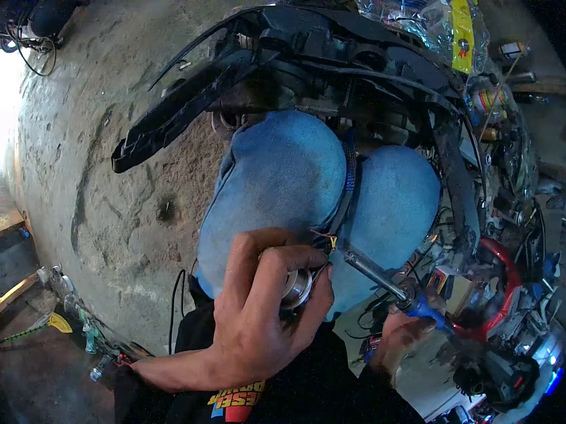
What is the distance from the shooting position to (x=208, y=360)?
165 millimetres

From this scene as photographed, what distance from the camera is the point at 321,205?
0.17 meters

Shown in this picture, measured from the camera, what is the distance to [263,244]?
0.14 m

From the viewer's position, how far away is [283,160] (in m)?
0.16

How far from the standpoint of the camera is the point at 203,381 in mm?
164

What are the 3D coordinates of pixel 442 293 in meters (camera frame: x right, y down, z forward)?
(0.616, 0.305, 0.615)

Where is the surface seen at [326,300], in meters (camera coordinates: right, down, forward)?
(0.035, 0.070, 0.160)

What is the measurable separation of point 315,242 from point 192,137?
1.847 ft

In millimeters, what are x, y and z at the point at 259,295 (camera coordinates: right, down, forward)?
(-14, 51, 125)

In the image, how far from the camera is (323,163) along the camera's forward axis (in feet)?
0.53

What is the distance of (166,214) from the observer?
0.63 meters

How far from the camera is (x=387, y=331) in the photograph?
0.28 meters

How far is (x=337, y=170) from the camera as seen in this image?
0.548 feet
